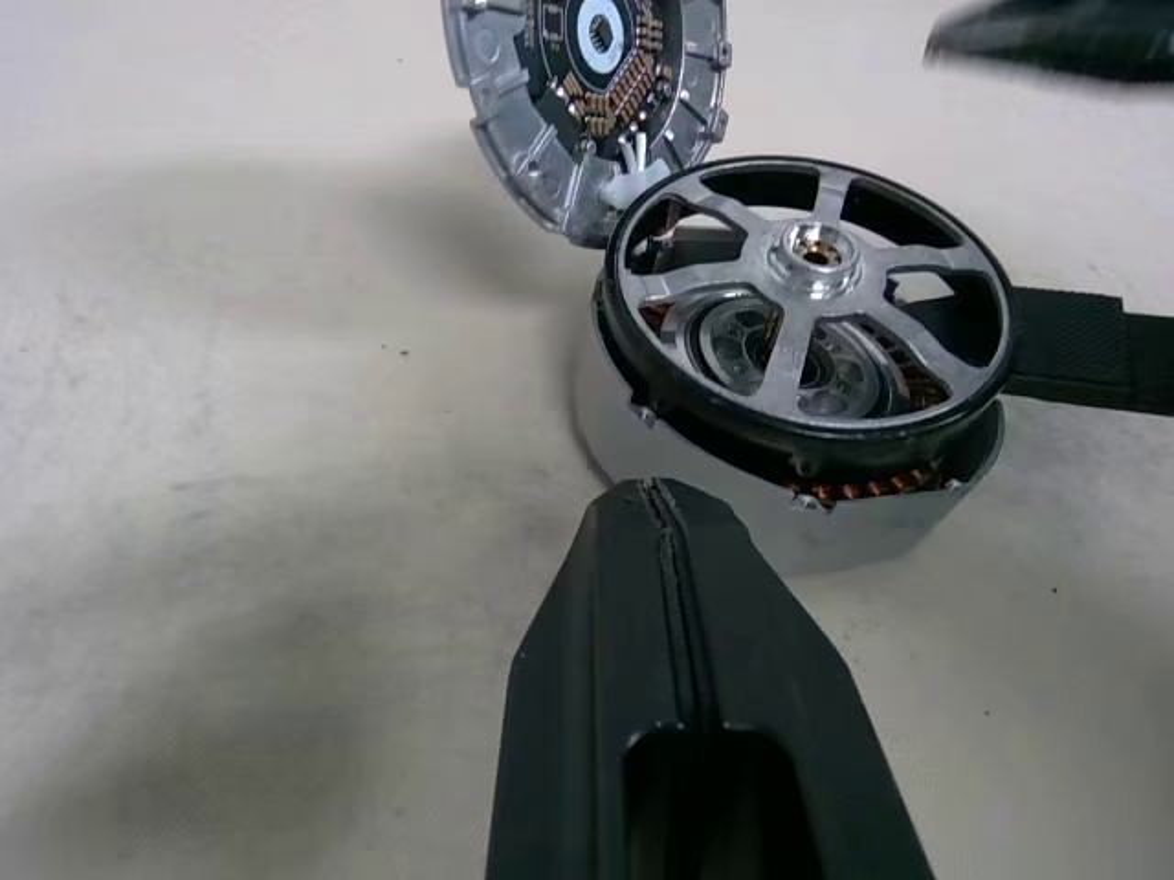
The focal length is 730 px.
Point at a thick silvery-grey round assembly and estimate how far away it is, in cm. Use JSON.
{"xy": [797, 352], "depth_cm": 13.4}
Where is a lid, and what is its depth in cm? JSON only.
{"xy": [597, 92], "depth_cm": 16.5}
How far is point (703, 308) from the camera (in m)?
0.150
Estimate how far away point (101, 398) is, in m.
0.154
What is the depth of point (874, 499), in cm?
13.1
